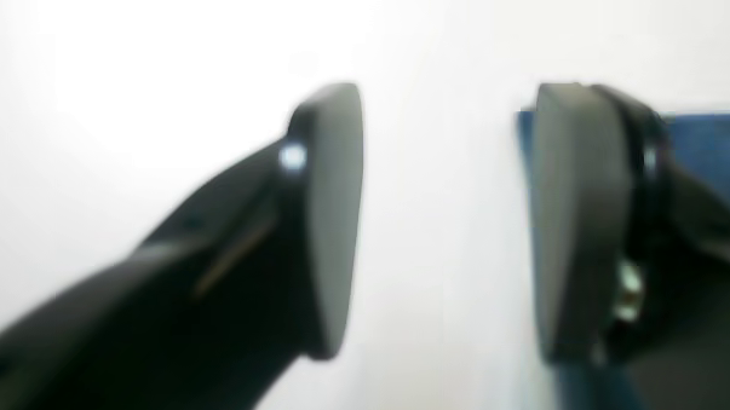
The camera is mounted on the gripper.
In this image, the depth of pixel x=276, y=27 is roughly 204 mm.
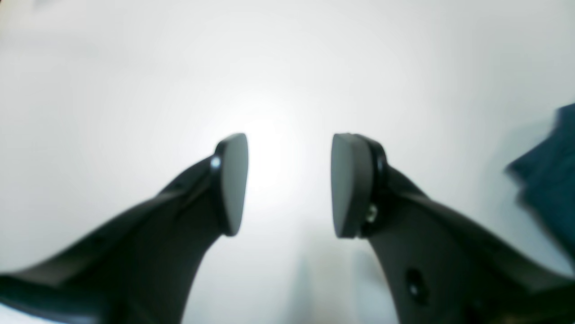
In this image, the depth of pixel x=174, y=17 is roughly 297 mm.
